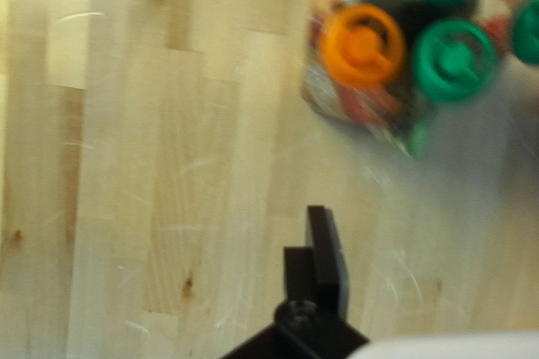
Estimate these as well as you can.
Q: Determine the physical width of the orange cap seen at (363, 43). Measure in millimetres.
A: 34
